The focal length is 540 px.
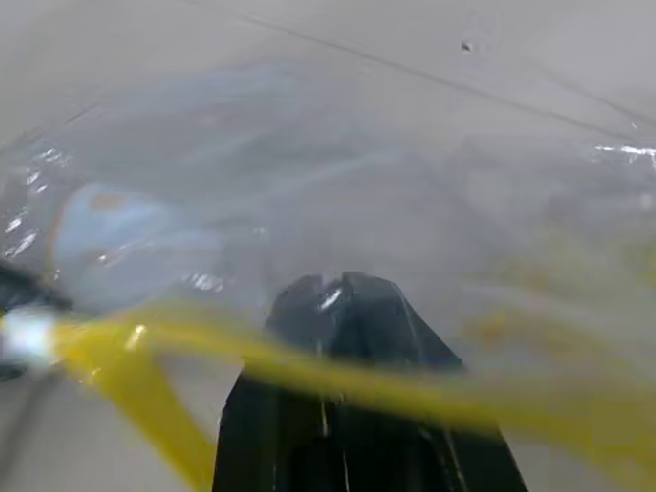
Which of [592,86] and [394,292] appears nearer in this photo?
[394,292]

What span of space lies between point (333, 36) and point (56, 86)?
0.542ft

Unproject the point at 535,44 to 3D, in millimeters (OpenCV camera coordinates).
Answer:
(88, -86, 237)

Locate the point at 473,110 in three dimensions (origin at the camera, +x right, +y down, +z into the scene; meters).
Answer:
(0.057, -0.053, 0.217)

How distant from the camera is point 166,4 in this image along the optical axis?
338mm

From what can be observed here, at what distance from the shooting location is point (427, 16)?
26.5 centimetres

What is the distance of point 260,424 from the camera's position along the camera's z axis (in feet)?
0.213

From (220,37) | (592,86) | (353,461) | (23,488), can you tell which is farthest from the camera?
(220,37)

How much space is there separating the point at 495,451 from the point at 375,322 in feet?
0.077

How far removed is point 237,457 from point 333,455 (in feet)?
0.038

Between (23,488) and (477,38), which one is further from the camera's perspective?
(477,38)

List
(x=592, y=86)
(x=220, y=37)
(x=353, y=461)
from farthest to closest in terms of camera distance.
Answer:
(x=220, y=37) → (x=592, y=86) → (x=353, y=461)

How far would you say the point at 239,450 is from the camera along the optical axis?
6.2 centimetres

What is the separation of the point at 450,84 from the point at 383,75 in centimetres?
3.0

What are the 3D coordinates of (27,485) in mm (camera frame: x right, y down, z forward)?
(-94, 75, 159)

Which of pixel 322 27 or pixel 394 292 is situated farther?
pixel 322 27

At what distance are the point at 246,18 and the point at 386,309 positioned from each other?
0.267 m

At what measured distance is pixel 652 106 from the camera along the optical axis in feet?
0.668

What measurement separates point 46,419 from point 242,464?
0.140m

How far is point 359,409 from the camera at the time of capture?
69 millimetres

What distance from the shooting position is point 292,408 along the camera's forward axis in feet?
0.225

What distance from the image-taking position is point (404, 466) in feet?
0.207

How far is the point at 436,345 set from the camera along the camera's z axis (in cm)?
7.5
